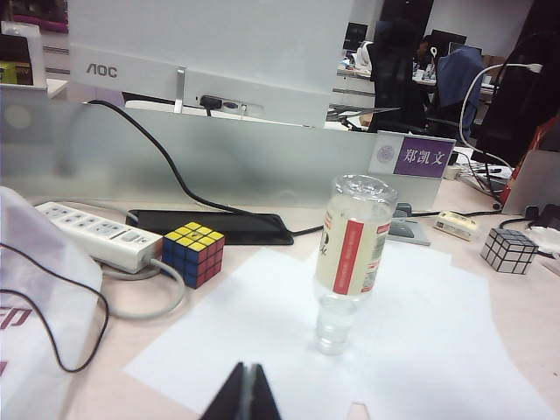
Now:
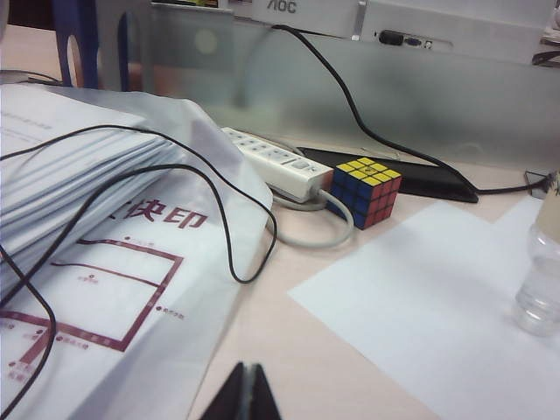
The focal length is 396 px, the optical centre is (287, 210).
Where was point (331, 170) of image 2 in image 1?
[160, 238]
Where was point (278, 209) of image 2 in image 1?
[112, 283]
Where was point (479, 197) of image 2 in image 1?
[294, 238]
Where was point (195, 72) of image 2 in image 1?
[9, 146]
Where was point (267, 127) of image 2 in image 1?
[98, 192]
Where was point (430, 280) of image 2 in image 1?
[252, 326]
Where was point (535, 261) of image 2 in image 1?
[320, 300]
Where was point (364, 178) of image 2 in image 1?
[190, 244]
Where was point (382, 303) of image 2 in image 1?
[211, 357]
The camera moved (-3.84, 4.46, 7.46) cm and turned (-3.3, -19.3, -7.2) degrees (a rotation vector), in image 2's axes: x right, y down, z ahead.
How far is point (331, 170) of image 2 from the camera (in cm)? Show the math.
In image 1: (160, 238)
Lens distortion: small
Corrected for the turn = (160, 238) rotated by (3.3, 19.3, 7.2) degrees = (296, 207)
Parallax in y = 207 − 170 = 37 px
Pixels from centre = 207 − 210 = -3 px
Depth = (focal length × move down − pixels from centre × move ahead) ÷ parallax = (396 × 4.46 − (-3) × 7.46) ÷ 37 = (1766.16 − (-22.38)) ÷ 37 = 1788.54 ÷ 37 = 48.3 cm
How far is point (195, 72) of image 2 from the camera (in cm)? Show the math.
In image 1: (9, 146)
Lens distortion: small
Corrected for the turn = (9, 146) rotated by (3.3, 19.3, 7.2) degrees = (182, 111)
Parallax in y = 111 − 72 = 39 px
Pixels from centre = 111 − 210 = -99 px
Depth = (focal length × move down − pixels from centre × move ahead) ÷ parallax = (396 × 4.46 − (-99) × 7.46) ÷ 39 = (1766.16 − (-738.54)) ÷ 39 = 2504.7 ÷ 39 = 64.2 cm
